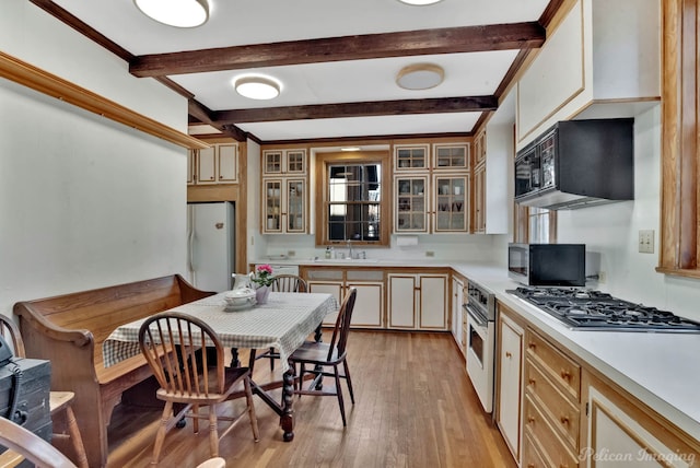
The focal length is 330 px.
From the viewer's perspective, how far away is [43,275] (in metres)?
1.98

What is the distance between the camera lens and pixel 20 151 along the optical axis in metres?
1.86

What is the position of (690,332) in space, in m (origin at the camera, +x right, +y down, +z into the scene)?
(1.20, 0.35, 1.17)

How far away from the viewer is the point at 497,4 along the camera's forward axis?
74.6 inches

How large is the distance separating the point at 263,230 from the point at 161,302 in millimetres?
1984

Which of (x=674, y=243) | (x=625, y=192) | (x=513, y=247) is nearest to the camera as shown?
(x=674, y=243)

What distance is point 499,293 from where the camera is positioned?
2.03m

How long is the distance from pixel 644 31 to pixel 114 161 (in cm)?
327

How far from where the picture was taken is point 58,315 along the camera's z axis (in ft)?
6.61

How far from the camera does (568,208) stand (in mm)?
2219

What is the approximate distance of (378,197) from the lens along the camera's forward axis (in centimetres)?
481

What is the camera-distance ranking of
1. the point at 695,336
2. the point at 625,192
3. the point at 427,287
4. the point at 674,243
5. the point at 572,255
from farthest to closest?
the point at 427,287 > the point at 572,255 > the point at 625,192 > the point at 674,243 > the point at 695,336

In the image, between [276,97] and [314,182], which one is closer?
[276,97]

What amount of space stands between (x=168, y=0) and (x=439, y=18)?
1523 millimetres

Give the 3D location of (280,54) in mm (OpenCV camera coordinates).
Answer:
(-478, -1240, 2283)

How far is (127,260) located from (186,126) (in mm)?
1372

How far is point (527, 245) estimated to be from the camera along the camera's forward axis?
219 centimetres

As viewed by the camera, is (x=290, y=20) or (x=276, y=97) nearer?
(x=290, y=20)

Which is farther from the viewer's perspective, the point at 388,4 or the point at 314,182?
the point at 314,182

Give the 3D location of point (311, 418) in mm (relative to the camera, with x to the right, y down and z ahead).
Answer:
(-265, 1258, 2262)

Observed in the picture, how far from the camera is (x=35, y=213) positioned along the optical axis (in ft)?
6.35

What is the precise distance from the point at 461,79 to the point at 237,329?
2.59 metres

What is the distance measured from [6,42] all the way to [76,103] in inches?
17.1
